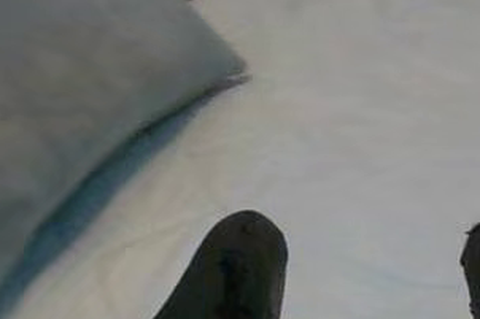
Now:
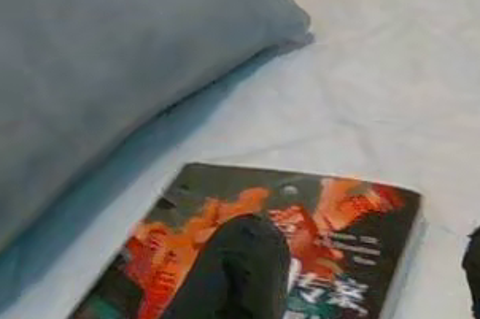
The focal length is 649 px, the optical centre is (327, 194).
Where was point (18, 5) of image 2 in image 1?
[66, 36]
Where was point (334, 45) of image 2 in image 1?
[268, 79]
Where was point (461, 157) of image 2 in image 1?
[375, 134]
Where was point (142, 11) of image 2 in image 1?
[142, 46]
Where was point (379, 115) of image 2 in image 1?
[312, 117]
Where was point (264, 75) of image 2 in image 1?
[219, 102]
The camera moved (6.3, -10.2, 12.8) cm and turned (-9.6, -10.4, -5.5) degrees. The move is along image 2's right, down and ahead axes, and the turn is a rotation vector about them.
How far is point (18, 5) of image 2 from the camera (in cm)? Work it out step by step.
Match in image 1: (66, 36)
Lens distortion: small
Without the rotation = (66, 36) rotated by (9.6, 10.4, 5.5) degrees = (205, -93)
Parallax in x = 205 - 18 = 187 px
Pixels from centre = 205 - 327 = -122 px
Depth = (focal length * move right - pixels from centre * move ahead) / parallax = (649 * 6.3 - (-122) * 12.8) / 187 = (4088.7 - (-1561.6)) / 187 = 5650.3 / 187 = 30.2 cm
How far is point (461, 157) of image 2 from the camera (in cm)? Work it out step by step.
Match in image 1: (375, 134)
Lens distortion: small
Without the rotation = (375, 134) rotated by (9.6, 10.4, 5.5) degrees = (511, 29)
Parallax in y = 29 - 157 = -128 px
Pixels from centre = 29 - 194 = -165 px
Depth = (focal length * move down - pixels from centre * move ahead) / parallax = (649 * (-10.2) - (-165) * 12.8) / (-128) = (-6619.8 - (-2112)) / (-128) = -4507.8 / (-128) = 35.2 cm
